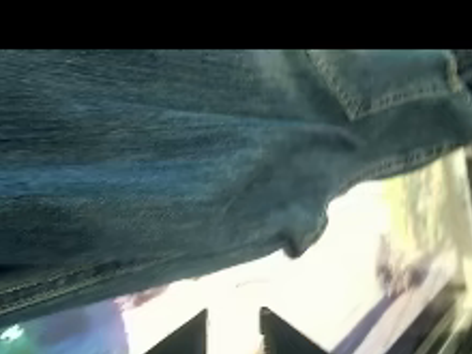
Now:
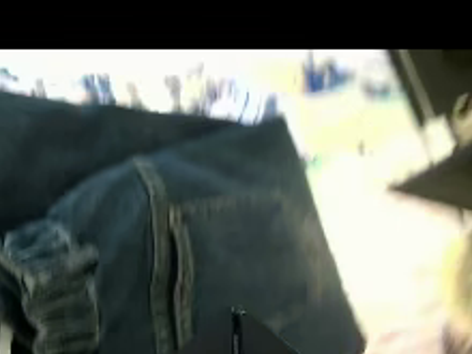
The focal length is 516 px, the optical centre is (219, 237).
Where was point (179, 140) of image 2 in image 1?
out of view
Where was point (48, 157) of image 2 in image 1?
out of view
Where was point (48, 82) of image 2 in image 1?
out of view
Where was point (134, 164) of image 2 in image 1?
out of view
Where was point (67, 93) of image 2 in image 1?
out of view
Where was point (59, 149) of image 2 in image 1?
out of view
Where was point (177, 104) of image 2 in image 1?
out of view
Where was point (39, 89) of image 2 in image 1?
out of view
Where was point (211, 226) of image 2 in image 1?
out of view
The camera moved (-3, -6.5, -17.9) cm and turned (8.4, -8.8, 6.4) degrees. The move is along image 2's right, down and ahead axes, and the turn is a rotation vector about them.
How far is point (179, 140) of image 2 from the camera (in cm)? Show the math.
Match in image 1: out of view, so can't triangulate
Depth by eye ≈ 42.5 cm
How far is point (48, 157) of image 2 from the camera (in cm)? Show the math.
Match in image 1: out of view, so can't triangulate
Depth by eye ≈ 35.8 cm
